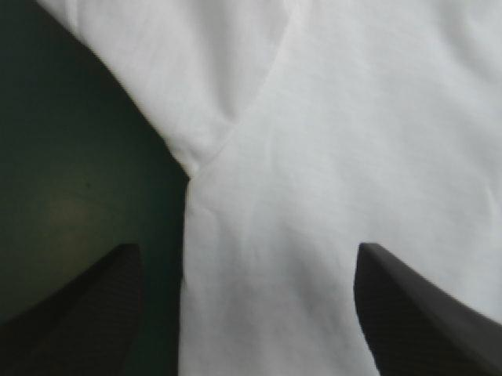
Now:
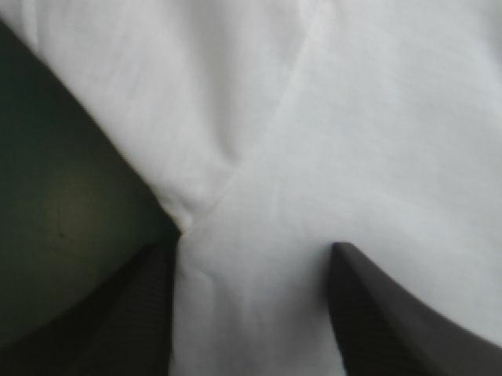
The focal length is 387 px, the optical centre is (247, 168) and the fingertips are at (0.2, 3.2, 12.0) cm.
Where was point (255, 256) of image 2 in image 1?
[252, 198]
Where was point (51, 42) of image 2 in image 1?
[89, 25]
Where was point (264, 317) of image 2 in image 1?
[260, 250]
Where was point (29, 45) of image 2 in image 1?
[70, 28]
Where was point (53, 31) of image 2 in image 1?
[91, 17]
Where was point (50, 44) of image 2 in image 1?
[88, 26]
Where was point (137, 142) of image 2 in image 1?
[155, 102]
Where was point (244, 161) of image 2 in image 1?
[241, 118]
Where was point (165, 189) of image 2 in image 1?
[177, 141]
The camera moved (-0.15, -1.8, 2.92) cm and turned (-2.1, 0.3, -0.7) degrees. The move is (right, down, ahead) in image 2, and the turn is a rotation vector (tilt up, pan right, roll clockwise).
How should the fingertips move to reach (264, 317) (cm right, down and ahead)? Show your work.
In image 1: (260, 250)
Lens distortion: small
Corrected for the turn = (260, 250) rotated by (2.1, -0.3, 0.7) degrees = (257, 235)
Disparity in y = 235 - 317 = -82 px
Pixels from centre = 235 - 168 = 67 px
Depth = (focal length * move down - pixels from centre * move ahead) / disparity = (387 * (-1.8) - 67 * 2.92) / (-82) = (-696.6 - 195.64) / (-82) = -892.24 / (-82) = 10.9 cm
Right of the camera = (x - centre x) * depth / focal length = (264 - 247) * 10.9 / 387 = 0.5 cm
Down from the camera = (y - centre y) * depth / focal length = (317 - 168) * 10.9 / 387 = 4.2 cm
Offset = (right, down, depth) - fingertips = (0.5, 4.2, 10.9) - (0.2, 3.2, 12.0) = (0.3, 1.0, -1.1) cm
Would closing now pinch that exact spot? yes
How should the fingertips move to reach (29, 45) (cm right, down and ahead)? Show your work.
In image 1: (70, 28)
Lens distortion: small
Corrected for the turn = (70, 28) rotated by (2.1, -0.3, 0.7) degrees = (67, 9)
Disparity in x = 67 - 29 = 38 px
Pixels from centre = 67 - 247 = -180 px
Depth = (focal length * move right - pixels from centre * move ahead) / disparity = (387 * (-0.15) - (-180) * 2.92) / 38 = (-58.05 - (-525.6)) / 38 = 467.55 / 38 = 12.3 cm
Right of the camera = (x - centre x) * depth / focal length = (29 - 247) * 12.3 / 387 = -6.9 cm
Down from the camera = (y - centre y) * depth / focal length = (45 - 168) * 12.3 / 387 = -3.9 cm
Offset = (right, down, depth) - fingertips = (-6.9, -3.9, 12.3) - (0.2, 3.2, 12.0) = (-7.1, -7.1, 0.3) cm
Would closing now pinch that exact spot? no
